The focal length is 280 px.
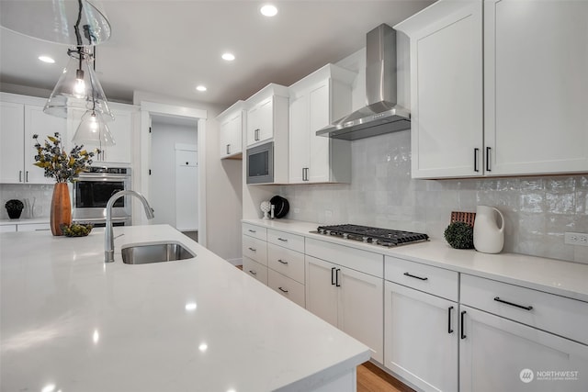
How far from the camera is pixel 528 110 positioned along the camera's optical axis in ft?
4.66

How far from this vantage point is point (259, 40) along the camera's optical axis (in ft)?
8.73

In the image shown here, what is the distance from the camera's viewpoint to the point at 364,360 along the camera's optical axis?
2.04 feet

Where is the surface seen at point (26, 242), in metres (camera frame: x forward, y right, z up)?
(1.92, -1.81, -0.32)

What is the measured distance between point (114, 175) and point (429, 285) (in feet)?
13.0

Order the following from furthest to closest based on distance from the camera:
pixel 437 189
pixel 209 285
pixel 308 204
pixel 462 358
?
pixel 308 204
pixel 437 189
pixel 462 358
pixel 209 285

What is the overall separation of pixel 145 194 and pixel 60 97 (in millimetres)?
2322

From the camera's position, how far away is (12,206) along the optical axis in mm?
3553

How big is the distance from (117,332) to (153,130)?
5.66 m

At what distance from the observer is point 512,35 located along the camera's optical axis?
1.47 meters

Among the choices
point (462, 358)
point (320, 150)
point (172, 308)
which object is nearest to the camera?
point (172, 308)

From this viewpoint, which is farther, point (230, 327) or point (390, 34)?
point (390, 34)

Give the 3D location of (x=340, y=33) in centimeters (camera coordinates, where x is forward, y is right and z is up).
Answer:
(254, 42, 146)

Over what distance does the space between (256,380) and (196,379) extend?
0.37 feet

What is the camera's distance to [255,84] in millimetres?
3773

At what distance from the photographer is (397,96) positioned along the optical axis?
7.86ft

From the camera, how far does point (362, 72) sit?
2713mm

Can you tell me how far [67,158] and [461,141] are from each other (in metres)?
2.80

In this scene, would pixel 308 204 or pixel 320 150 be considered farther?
pixel 308 204

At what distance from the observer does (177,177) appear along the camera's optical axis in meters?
5.84

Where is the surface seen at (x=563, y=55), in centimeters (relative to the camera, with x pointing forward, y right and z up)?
(132, 125, 65)

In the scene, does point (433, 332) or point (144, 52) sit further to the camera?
point (144, 52)

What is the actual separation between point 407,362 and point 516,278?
0.85 metres
